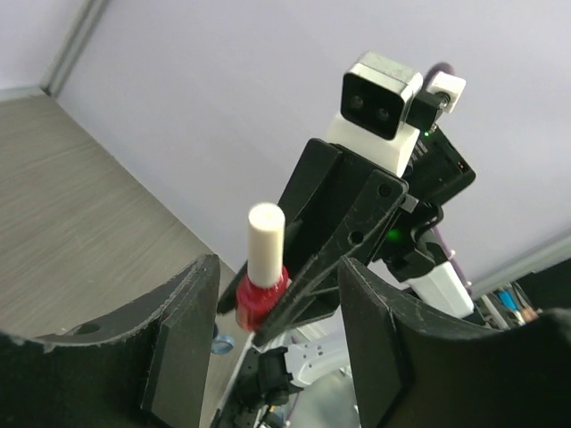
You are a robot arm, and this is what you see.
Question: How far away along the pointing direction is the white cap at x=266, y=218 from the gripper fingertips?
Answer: 0.9 cm forward.

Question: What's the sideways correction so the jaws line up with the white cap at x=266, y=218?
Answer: About 0.5 cm to the left.

